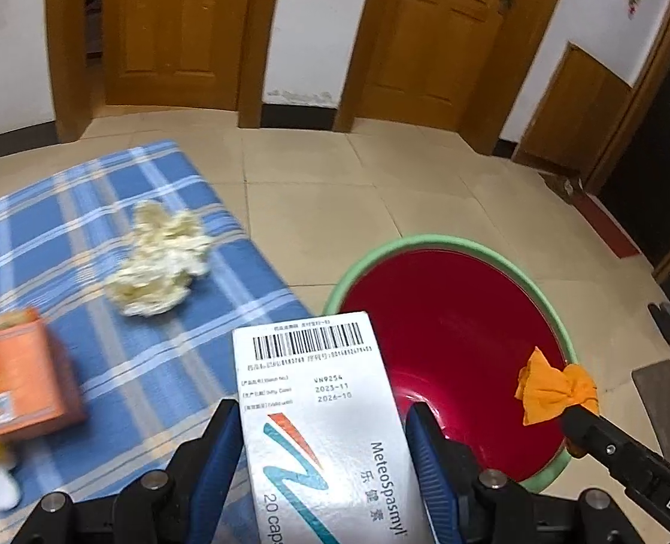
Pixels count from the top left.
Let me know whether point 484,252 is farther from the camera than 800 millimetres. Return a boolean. False
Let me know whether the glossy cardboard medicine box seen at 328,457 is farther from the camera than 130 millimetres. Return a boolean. False
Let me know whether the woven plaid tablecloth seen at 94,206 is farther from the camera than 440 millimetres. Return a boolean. False
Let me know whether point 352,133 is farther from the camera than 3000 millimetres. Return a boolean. False
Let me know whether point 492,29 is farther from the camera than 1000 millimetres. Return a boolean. True
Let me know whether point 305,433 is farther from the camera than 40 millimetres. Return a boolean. True
